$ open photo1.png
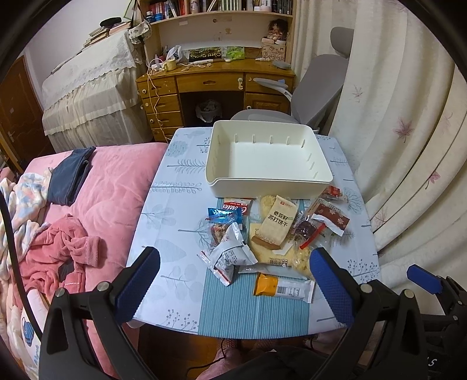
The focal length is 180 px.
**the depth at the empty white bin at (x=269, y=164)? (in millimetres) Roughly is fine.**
542 mm

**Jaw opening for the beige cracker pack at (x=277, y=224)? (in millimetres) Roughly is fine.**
61 mm

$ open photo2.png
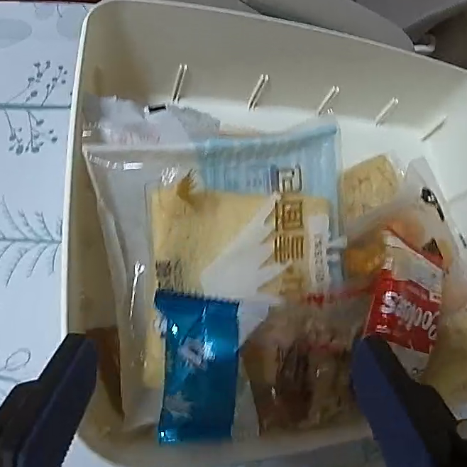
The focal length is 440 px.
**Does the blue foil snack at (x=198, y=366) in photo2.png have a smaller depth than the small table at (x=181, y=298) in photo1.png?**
yes

